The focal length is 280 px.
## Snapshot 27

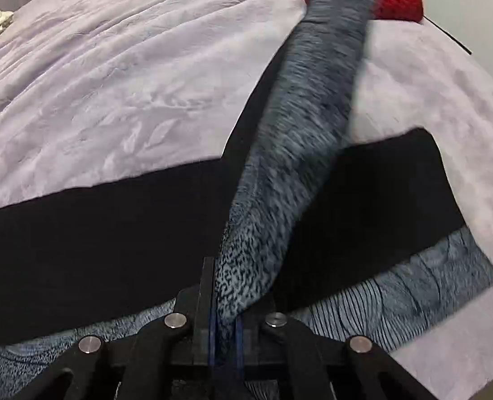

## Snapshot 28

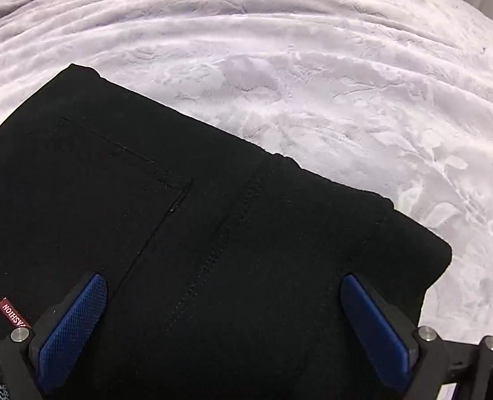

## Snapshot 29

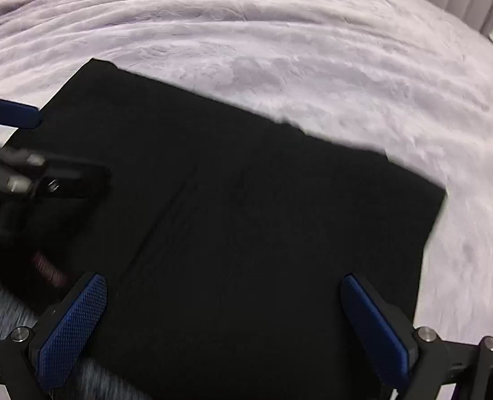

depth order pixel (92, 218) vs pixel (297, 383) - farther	pixel (92, 218)
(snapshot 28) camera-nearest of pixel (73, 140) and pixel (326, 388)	pixel (326, 388)
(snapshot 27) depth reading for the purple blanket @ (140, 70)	29 cm
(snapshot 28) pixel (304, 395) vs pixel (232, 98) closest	pixel (304, 395)
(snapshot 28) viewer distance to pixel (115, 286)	10 cm
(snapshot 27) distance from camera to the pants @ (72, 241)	17 cm
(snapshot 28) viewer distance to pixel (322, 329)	10 cm
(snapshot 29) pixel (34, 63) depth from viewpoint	26 cm
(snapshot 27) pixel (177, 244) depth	16 cm
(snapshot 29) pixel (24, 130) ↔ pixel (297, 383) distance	24 cm
